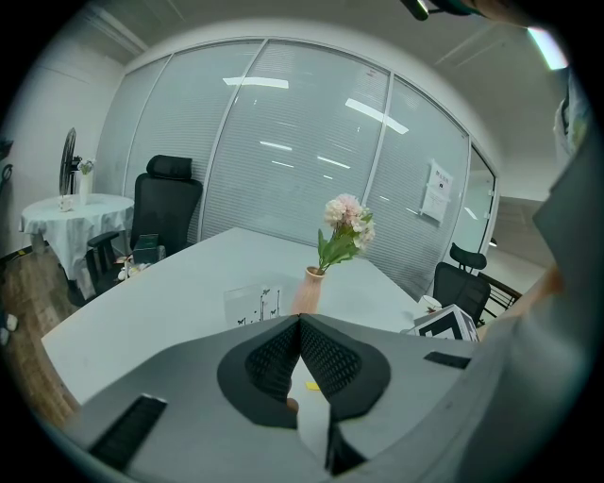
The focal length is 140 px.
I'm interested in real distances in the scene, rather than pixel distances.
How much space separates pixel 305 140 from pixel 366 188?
52.8cm

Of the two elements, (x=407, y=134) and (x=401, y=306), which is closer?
(x=401, y=306)

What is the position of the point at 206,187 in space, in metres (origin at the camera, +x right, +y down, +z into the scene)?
(-0.688, -0.384, 0.869)

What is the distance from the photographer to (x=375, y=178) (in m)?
0.909

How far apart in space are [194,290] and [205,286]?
2.9 centimetres

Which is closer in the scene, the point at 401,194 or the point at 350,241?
the point at 350,241

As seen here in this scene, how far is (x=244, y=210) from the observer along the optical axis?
3.051 ft

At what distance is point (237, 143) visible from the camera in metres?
0.809

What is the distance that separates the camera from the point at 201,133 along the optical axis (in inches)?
30.15

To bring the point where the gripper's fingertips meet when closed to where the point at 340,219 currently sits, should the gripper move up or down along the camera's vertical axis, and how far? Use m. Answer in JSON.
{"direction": "up", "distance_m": 0.094}

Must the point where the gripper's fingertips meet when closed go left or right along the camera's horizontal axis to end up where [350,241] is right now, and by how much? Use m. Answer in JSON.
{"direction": "right", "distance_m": 0.083}

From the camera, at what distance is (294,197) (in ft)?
3.020

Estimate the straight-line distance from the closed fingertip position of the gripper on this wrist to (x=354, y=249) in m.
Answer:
0.192

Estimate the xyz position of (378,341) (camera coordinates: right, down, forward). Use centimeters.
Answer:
(3.6, 4.8, 5.4)

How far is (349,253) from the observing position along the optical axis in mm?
276

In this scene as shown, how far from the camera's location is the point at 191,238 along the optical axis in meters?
0.958

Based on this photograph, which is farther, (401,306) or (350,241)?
(401,306)

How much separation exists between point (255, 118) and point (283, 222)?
2.493 ft

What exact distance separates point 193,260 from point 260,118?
0.974 meters

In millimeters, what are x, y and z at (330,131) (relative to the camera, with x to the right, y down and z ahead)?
(189, -737, 811)

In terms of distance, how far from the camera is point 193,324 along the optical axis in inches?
8.20

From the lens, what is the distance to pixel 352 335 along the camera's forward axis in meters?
0.064

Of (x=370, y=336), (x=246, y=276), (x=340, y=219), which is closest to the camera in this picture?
(x=370, y=336)

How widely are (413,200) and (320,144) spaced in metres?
0.848

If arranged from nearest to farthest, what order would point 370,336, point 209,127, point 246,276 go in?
point 370,336
point 246,276
point 209,127

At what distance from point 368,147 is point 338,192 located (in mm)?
405

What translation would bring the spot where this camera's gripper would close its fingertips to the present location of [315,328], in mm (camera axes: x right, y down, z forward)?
(0, 1, -31)
